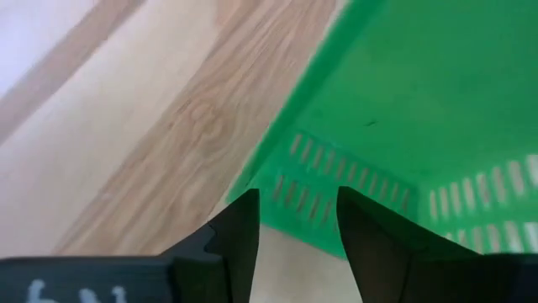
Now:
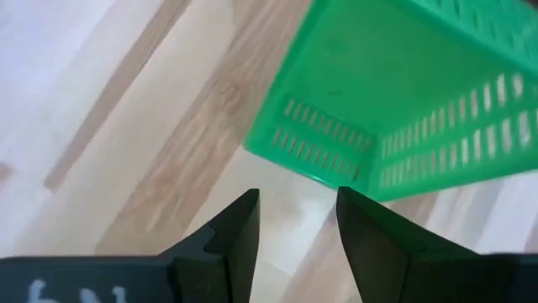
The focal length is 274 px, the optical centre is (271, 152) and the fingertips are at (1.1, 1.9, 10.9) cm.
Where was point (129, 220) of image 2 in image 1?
out of view
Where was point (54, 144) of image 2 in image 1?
out of view
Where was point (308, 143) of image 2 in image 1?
[323, 198]
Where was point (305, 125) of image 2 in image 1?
[318, 171]
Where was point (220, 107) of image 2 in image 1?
[192, 141]
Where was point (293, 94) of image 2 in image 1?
[305, 126]
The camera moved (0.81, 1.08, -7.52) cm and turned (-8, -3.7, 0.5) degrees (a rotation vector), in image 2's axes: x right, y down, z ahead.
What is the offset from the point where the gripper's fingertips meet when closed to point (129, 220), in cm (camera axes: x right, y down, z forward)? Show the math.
Same point in image 1: out of view, so can't triangulate
Depth by eye ~ 19.3 cm
Right of the camera = (x - centre x) * depth / focal length = (129 - 271) * 19.3 / 274 = -10.0 cm
Down from the camera = (y - centre y) * depth / focal length = (220 - 152) * 19.3 / 274 = 4.8 cm
From the fingertips = (right, down, depth) - fingertips = (-10.0, 4.8, 19.3) - (1.1, 1.9, 10.9) = (-11.1, 2.9, 8.4) cm
Between the fingers? no
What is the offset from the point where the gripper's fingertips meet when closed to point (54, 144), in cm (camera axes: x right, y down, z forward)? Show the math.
Same point in image 1: out of view, so can't triangulate
Depth by eye ~ 19.0 cm
Right of the camera ~ -15.3 cm
Down from the camera ~ -0.6 cm
From the fingertips = (right, down, depth) - fingertips = (-15.3, -0.6, 19.0) - (1.1, 1.9, 10.9) = (-16.4, -2.5, 8.1) cm
Between the fingers? no
